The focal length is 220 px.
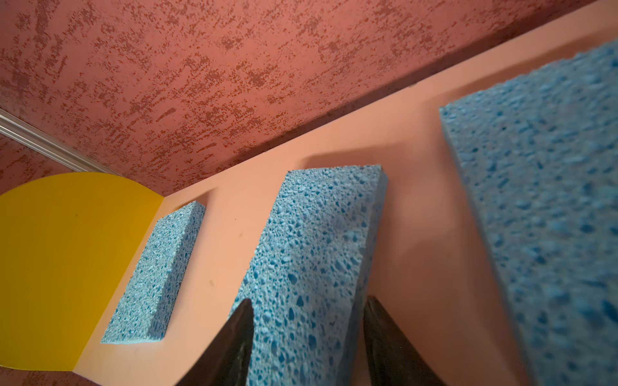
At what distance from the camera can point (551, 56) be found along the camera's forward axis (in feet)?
0.38

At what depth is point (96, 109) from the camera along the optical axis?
0.41 metres

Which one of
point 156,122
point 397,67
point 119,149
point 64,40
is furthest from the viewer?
point 119,149

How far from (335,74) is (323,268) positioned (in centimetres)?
25.7

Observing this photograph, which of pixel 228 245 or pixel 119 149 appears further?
pixel 119 149

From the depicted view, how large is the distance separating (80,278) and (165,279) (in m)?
0.14

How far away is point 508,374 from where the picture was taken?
0.07m

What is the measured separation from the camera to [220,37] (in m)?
0.27

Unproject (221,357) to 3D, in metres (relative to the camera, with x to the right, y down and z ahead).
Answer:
(-0.025, 0.047, 0.064)

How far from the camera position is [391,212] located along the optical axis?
121 millimetres

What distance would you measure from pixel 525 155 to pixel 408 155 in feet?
0.18

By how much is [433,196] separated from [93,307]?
35.7cm

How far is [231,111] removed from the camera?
36.4 cm

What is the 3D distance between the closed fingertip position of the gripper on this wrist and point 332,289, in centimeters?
1.7

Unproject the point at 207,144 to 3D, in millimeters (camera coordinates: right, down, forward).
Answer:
(-197, -82, 438)

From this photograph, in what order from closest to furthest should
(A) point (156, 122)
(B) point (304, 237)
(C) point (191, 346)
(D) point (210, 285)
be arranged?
(B) point (304, 237)
(C) point (191, 346)
(D) point (210, 285)
(A) point (156, 122)

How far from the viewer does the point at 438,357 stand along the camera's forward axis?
0.08 m

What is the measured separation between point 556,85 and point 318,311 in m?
0.14

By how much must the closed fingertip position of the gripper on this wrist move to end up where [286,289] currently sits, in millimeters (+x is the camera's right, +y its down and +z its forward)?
(-8, -1, 19)

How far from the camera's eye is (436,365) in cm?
8.1

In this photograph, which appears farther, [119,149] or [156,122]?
[119,149]

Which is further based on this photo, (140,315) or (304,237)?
(140,315)

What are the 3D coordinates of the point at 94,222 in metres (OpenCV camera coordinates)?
(-0.256, 0.039, 0.264)

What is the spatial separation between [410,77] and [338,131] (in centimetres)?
17.0

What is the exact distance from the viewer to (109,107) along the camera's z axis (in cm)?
39.7

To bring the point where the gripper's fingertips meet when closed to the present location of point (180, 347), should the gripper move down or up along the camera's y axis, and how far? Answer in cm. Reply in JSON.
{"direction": "down", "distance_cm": 5.7}

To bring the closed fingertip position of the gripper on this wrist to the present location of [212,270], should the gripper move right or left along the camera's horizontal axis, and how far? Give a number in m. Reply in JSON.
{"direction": "left", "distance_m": 0.076}
